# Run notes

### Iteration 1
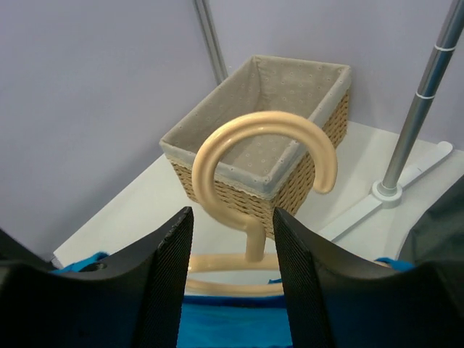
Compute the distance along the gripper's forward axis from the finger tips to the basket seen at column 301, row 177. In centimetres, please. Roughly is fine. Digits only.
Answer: 27
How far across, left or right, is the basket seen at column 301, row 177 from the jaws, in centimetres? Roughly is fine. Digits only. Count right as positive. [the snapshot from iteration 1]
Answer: 13

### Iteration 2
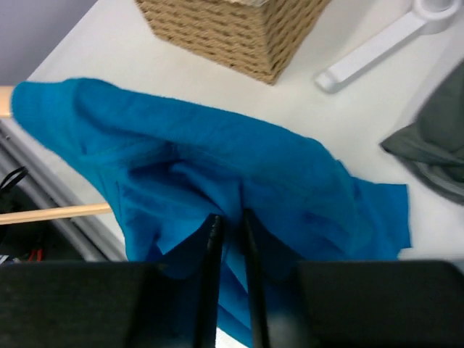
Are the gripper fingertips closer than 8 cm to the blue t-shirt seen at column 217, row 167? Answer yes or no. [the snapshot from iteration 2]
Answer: yes
